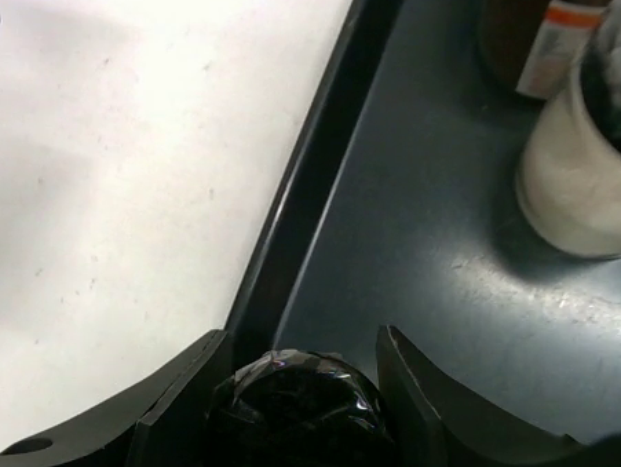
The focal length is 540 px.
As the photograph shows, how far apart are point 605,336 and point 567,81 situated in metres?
0.108

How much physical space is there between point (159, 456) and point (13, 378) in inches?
8.16

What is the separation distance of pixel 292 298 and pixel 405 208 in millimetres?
62

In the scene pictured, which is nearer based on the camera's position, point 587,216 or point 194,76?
point 587,216

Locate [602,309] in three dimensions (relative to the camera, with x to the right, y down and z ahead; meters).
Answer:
(0.117, 0.030, 0.211)

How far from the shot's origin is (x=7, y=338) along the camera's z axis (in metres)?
0.256

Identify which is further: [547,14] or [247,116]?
[247,116]

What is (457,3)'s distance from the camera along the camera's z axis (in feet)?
0.830

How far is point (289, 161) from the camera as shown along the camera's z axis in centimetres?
22.4

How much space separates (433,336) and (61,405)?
17.0 cm

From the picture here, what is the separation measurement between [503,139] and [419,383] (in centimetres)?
16.5

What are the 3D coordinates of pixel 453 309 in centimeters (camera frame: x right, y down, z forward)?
(5.9, 3.1, 22.2)

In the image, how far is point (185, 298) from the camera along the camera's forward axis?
24.5 cm

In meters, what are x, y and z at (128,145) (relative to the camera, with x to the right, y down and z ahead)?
(-0.088, -0.042, 0.268)

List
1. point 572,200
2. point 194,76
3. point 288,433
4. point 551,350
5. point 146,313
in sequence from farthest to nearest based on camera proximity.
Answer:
1. point 194,76
2. point 146,313
3. point 551,350
4. point 572,200
5. point 288,433

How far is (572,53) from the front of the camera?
0.630ft

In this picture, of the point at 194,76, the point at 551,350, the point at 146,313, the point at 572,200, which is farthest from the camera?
the point at 194,76

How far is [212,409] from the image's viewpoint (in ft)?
0.383

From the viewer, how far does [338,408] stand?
4.22 inches

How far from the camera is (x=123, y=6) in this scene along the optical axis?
28.7 cm

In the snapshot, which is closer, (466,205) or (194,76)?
(466,205)

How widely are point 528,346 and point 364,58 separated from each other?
141 mm

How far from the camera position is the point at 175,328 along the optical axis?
0.242 m
